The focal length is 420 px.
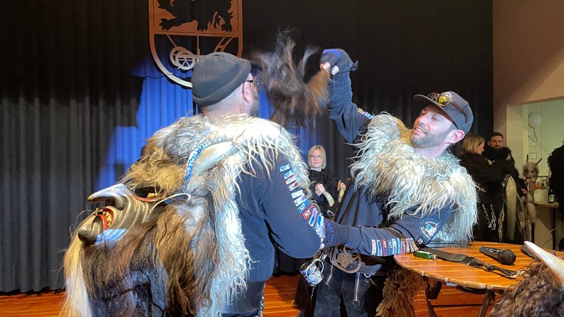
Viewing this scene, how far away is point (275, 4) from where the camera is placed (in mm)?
4434

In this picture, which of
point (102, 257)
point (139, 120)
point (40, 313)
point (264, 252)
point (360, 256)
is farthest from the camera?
point (139, 120)

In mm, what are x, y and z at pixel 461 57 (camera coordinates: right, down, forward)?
(2087, -1174, 4938)

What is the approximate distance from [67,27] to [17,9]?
1.48 feet

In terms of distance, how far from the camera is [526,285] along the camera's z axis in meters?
1.06

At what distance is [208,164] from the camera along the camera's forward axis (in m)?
1.13

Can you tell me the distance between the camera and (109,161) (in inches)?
162

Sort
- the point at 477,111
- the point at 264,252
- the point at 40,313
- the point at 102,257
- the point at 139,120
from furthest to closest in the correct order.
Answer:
the point at 477,111 > the point at 139,120 > the point at 40,313 > the point at 264,252 > the point at 102,257

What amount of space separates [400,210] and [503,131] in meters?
3.91

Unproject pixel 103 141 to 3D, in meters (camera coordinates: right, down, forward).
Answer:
(-1.72, -0.17, 4.10)

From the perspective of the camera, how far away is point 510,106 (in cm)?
489

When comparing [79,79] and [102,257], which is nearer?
[102,257]

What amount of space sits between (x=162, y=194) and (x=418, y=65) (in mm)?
4289

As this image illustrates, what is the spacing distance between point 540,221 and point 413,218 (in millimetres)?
3999

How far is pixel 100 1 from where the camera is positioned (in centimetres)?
406

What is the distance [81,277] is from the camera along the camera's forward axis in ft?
3.53

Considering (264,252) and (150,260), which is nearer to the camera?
(150,260)

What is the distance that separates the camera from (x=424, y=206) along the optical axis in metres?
1.66

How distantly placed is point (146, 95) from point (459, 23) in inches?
141

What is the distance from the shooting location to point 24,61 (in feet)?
12.8

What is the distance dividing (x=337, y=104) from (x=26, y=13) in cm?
340

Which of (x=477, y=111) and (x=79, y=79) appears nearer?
(x=79, y=79)

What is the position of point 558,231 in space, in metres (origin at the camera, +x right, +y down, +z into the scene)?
(2.88, 0.76, 4.43)
